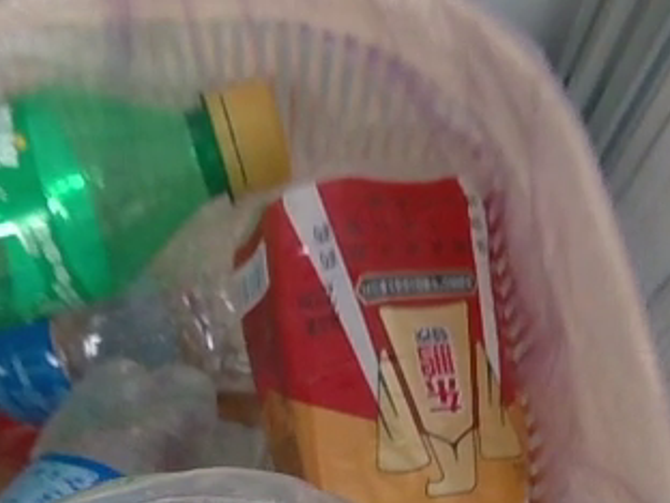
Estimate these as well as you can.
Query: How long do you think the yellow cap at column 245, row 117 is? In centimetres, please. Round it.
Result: 3 centimetres
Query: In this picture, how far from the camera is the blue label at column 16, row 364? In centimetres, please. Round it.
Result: 28 centimetres
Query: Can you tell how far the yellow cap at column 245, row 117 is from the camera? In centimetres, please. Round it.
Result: 23 centimetres
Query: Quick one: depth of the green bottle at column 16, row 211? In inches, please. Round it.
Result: 8 inches
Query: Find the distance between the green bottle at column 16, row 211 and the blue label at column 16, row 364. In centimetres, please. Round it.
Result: 8 centimetres
